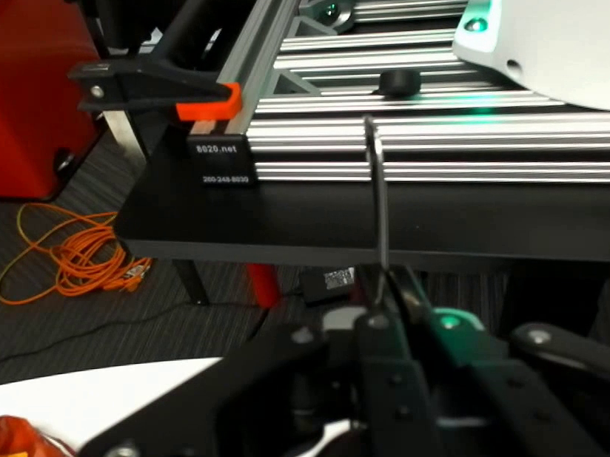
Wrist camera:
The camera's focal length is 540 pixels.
1. distance from pixel (x=571, y=421) to pixel (x=38, y=2) in cm?
around 197.3 cm
2. Tell me the distance between the camera and pixel (x=571, y=421). [cm]
around 9.0 cm
3. Please tell me the depth of pixel (x=59, y=381) as seen from the camera. [cm]
around 37.0 cm
4. Determine whether pixel (x=311, y=108) or pixel (x=38, y=2) is closer to the camera.
pixel (x=311, y=108)
